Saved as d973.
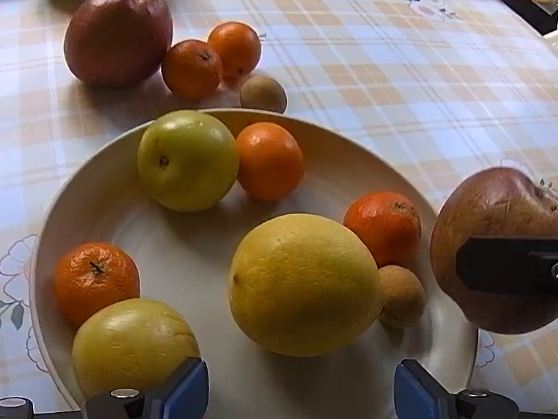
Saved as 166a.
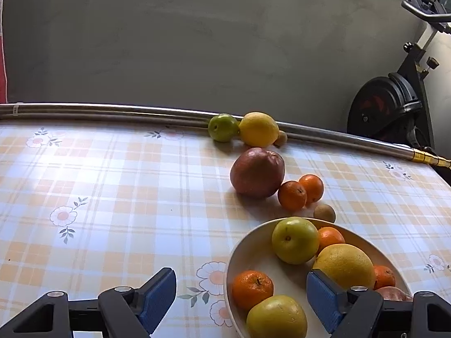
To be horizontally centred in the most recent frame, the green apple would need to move left.
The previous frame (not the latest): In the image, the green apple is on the left.
